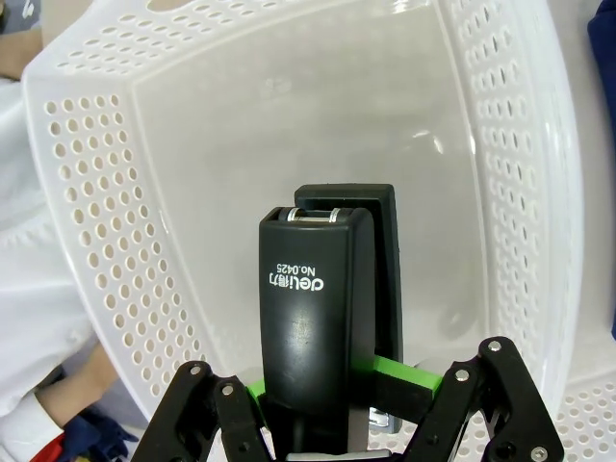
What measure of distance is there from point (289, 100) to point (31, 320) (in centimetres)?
30.4

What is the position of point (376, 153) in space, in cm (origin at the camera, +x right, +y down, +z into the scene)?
(3.4, -4.2, 16.9)

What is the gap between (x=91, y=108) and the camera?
15.9cm

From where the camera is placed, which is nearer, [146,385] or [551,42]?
[551,42]

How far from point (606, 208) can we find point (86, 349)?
1.589 feet

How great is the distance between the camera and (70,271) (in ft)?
0.482

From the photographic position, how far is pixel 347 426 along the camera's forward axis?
0.306 ft

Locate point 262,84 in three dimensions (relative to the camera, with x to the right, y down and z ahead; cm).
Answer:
(-2.4, -7.9, 17.0)

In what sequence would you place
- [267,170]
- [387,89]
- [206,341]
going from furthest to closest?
[206,341] → [267,170] → [387,89]

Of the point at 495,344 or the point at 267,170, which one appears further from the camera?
the point at 267,170

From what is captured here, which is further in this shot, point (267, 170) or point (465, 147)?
point (267, 170)

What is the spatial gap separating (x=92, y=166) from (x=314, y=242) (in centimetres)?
14.4

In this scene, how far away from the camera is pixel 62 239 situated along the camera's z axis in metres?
0.143

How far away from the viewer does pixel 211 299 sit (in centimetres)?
22.3

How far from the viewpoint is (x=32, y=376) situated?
25.9 cm

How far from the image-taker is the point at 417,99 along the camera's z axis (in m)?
0.156

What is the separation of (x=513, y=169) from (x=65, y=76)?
8.45 inches

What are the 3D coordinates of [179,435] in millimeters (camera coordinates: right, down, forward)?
(-37, 56, 83)

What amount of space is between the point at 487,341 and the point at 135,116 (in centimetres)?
21.8

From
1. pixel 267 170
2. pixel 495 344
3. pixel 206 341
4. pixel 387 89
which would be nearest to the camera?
pixel 495 344

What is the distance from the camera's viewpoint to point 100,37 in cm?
11.9

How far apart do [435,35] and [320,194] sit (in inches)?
4.27

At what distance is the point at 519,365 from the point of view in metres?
0.093
